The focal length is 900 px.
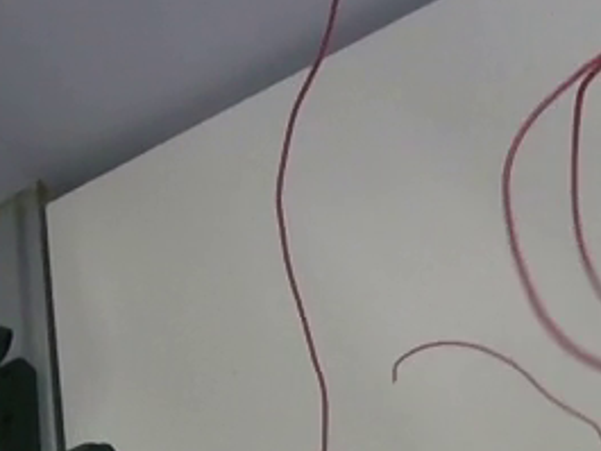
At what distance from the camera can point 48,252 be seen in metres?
0.672

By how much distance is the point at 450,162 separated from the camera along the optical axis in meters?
0.556

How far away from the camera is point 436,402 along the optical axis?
432 millimetres

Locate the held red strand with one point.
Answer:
(282, 182)

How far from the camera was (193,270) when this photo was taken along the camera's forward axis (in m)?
0.586

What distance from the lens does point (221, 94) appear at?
2.341 feet

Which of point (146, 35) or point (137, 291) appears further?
point (146, 35)

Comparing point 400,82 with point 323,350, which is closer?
point 323,350

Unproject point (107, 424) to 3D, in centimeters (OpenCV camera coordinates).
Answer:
(-11.0, 11.5, 52.0)

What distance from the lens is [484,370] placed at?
43.4 cm

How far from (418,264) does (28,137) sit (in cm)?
33.9

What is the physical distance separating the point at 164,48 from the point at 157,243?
152mm

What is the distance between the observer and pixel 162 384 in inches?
20.68

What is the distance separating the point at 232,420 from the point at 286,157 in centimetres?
21.4

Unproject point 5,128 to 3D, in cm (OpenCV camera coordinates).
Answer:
(-21.2, -6.8, 69.2)

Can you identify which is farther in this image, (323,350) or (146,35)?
(146,35)

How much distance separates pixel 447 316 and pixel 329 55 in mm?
295

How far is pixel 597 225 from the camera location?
0.469 meters
